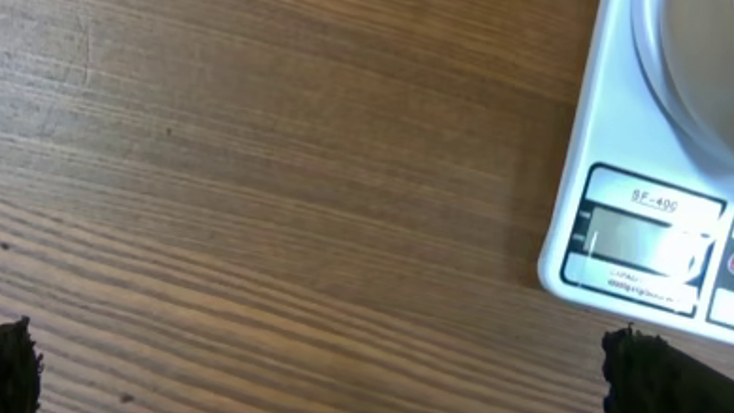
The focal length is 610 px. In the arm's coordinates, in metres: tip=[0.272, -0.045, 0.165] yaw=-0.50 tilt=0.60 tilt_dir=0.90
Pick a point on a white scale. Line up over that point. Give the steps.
White scale: pixel (687, 247)
Where the gripper would land: (286, 276)
Offset right in the image ≈ 0.178 m
Offset up in the image ≈ 0.014 m
Image right, in the arm's axes = (cos(yaw), sin(yaw)) = (cos(-0.50), sin(-0.50)) = (0.878, -0.479)
Image up, in the arm's axes = (-sin(yaw), cos(yaw)) = (0.479, 0.878)
Move = offset right × image right + offset up × image up = 0.178 × (0.878, -0.479) + 0.014 × (0.479, 0.878) = (0.163, -0.073) m
New position = tip + move = (0.272, -0.045) + (0.163, -0.073) = (0.435, -0.118) m
Distance to move = √(0.163² + (-0.073)²) = 0.179 m
Lined up already (within 0.02 m)? 0.179 ≥ 0.02, so no
